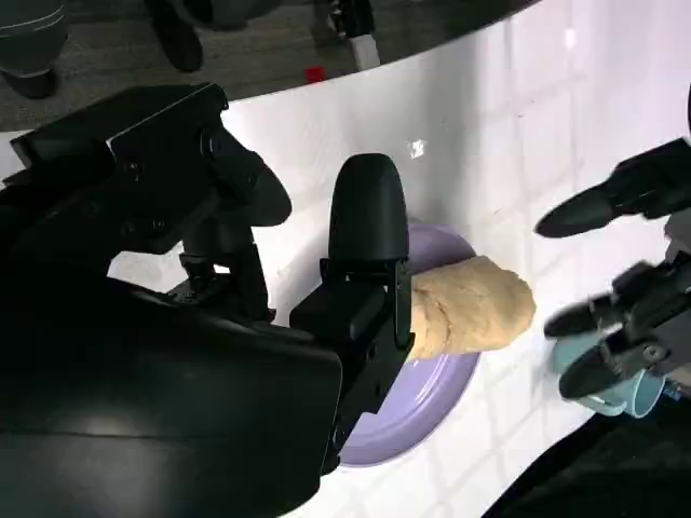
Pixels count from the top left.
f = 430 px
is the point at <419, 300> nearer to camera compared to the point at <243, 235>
no
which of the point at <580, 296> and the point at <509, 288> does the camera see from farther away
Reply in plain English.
The more distant is the point at <580, 296>.
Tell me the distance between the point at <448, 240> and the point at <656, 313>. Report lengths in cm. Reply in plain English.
My estimate is 16.4 centimetres.
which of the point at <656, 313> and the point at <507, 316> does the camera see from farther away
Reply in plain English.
The point at <507, 316>.
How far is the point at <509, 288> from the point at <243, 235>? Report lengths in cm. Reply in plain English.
Straight line: 27.4 centimetres.
